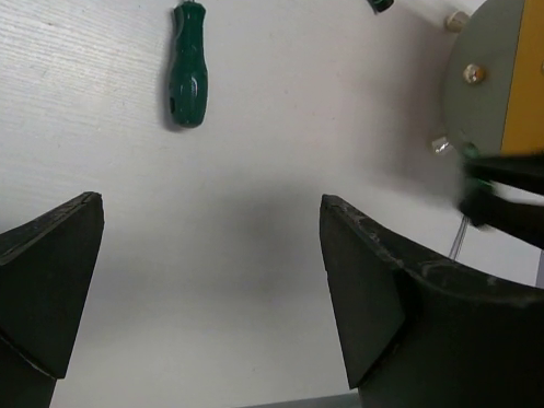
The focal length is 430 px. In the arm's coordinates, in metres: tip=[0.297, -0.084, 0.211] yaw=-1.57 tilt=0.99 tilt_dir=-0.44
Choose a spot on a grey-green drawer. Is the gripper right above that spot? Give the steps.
Grey-green drawer: at (486, 68)
Spot straight below the gripper: (73, 171)
Error right in the picture ≈ 0.411 m
Error up in the picture ≈ 0.103 m
Picture right, in the arm's axes = (cos(yaw), sin(yaw)) = (cos(-1.57), sin(-1.57)) = (0.001, -1.000)
Picture up, in the arm's axes = (-sin(yaw), cos(yaw)) = (1.000, 0.001)
Move = error right × picture right + error up × picture up = 0.411 × (0.001, -1.000) + 0.103 × (1.000, 0.001) = (0.103, -0.411) m
New position = tip + move = (0.297, -0.084) + (0.103, -0.411) = (0.400, -0.495) m
Length of the move = √(0.103² + (-0.411)²) = 0.424 m
Lined up (within 0.02 m)? 0.424 ≥ 0.02, so no
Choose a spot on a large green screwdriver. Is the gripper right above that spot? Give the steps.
Large green screwdriver: at (186, 68)
Spot straight below the gripper: (73, 171)
Error right in the picture ≈ 0.078 m
Error up in the picture ≈ 0.078 m
Picture right, in the arm's axes = (cos(yaw), sin(yaw)) = (cos(-1.57), sin(-1.57)) = (0.001, -1.000)
Picture up, in the arm's axes = (-sin(yaw), cos(yaw)) = (1.000, 0.001)
Move = error right × picture right + error up × picture up = 0.078 × (0.001, -1.000) + 0.078 × (1.000, 0.001) = (0.078, -0.078) m
New position = tip + move = (0.297, -0.084) + (0.078, -0.078) = (0.375, -0.162) m
Length of the move = √(0.078² + (-0.078)²) = 0.110 m
Lined up (within 0.02 m)? 0.110 ≥ 0.02, so no
